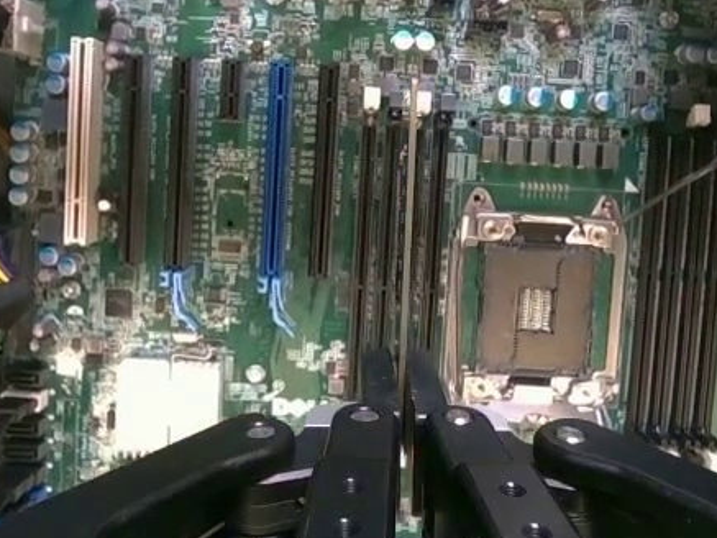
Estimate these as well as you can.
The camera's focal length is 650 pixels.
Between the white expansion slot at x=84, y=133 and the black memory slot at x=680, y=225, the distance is 255 millimetres.
